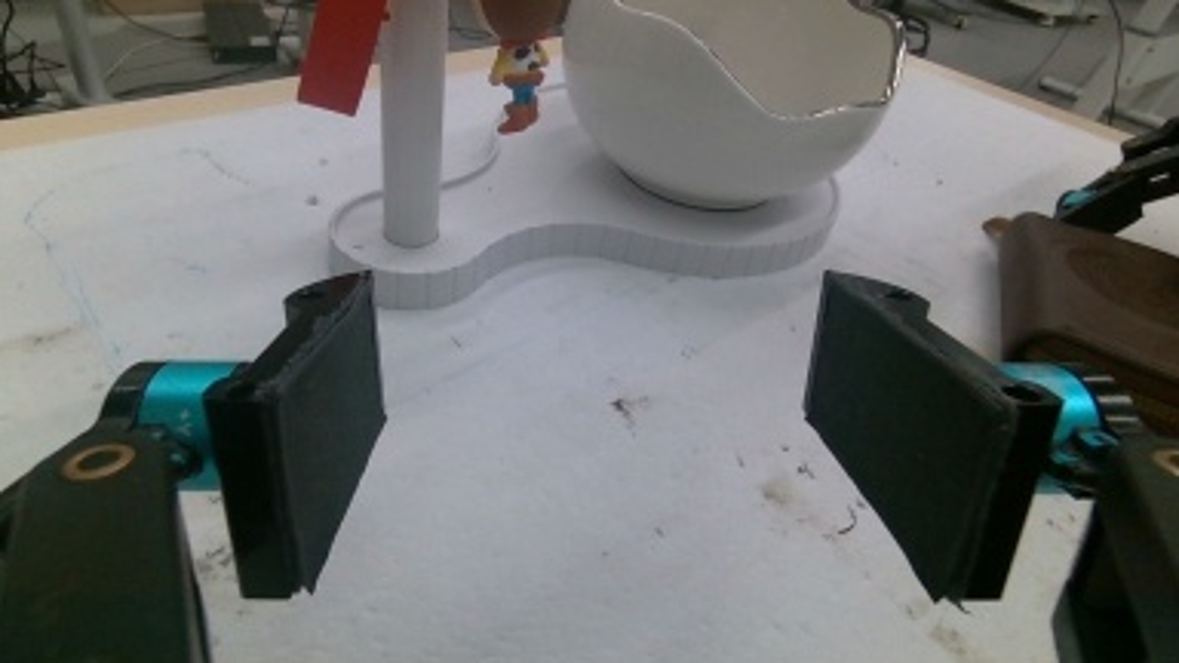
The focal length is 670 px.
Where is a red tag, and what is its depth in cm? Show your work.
Location: (351, 26)
Edge pixels: (315, 17), (378, 30)
Size in pixels = sqrt((378 - 315)^2 + (30 - 17)^2) = 64 px
True size: about 1.7 cm
Distance = focal length * true size / size in pixels = 670 * 1.7 / 64 = 17.8 cm
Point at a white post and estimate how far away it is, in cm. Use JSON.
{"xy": [412, 112], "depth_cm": 20.9}
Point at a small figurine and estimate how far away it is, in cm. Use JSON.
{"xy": [517, 81], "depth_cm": 18.5}
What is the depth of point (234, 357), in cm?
20.4
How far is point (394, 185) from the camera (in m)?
0.226
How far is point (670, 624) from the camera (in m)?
0.158
